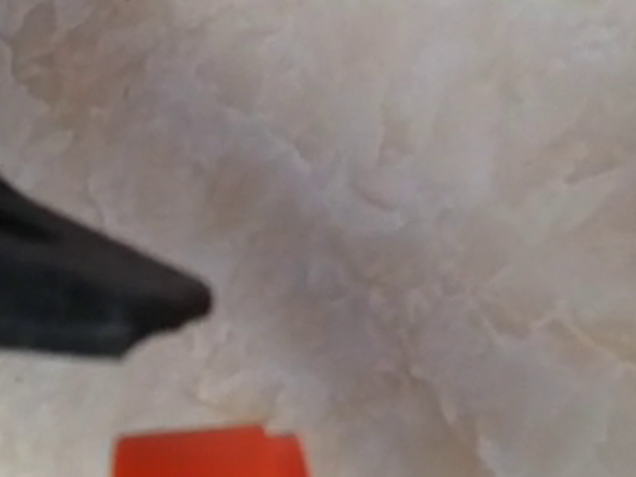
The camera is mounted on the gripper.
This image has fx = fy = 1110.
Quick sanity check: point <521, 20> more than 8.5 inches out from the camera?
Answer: yep
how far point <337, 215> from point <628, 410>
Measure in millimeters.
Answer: Just about 104 millimeters.
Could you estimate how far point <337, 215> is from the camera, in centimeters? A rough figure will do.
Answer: 32 centimeters from the camera.
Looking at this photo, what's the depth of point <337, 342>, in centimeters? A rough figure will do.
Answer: It's 31 centimeters away.
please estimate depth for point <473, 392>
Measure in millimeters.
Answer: I'd say 280 millimeters.
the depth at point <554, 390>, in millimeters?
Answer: 270 millimeters, roughly.
